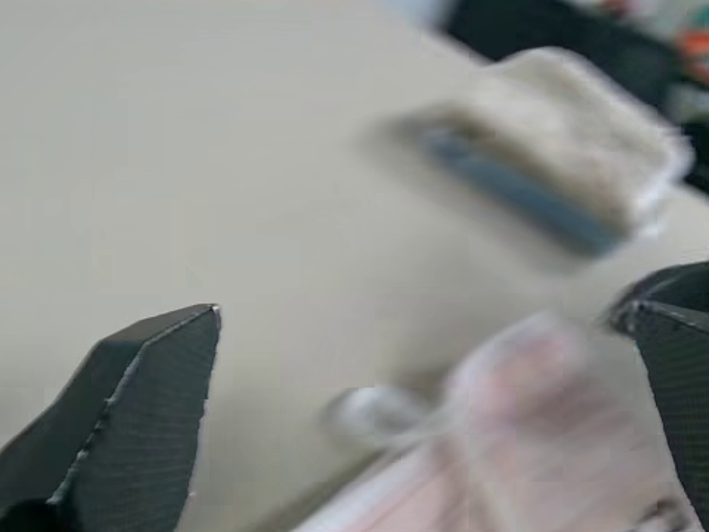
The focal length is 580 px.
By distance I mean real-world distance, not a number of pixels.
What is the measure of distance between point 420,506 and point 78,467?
157mm

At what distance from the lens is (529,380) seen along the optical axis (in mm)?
264

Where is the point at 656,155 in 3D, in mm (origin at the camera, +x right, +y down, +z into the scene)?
(224, -82, 420)

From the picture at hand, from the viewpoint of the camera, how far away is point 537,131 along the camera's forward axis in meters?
0.410

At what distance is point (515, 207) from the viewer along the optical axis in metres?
0.438

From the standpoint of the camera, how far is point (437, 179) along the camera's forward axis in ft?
1.416

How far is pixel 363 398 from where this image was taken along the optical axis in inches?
9.09

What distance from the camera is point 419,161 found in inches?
17.37

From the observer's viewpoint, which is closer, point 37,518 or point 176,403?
point 37,518

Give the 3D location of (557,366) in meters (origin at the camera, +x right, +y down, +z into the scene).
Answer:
(0.102, 0.050, 0.286)

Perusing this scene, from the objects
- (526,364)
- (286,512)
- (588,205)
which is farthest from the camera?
(588,205)

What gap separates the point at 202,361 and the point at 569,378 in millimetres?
234

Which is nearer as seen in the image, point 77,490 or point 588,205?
point 77,490

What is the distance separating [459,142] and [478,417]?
0.250m

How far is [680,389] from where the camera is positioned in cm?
8.6

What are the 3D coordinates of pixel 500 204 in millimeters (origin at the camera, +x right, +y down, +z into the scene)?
(111, -47, 439)

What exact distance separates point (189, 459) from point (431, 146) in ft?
1.294

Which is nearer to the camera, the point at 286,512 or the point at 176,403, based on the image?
the point at 176,403

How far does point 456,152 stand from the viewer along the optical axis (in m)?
0.436

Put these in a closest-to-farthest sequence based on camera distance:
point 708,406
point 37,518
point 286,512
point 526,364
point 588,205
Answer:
point 37,518
point 708,406
point 286,512
point 526,364
point 588,205

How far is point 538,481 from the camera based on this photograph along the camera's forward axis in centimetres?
22.3

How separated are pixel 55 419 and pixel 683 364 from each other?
85 millimetres

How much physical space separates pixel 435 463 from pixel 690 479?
0.428 feet
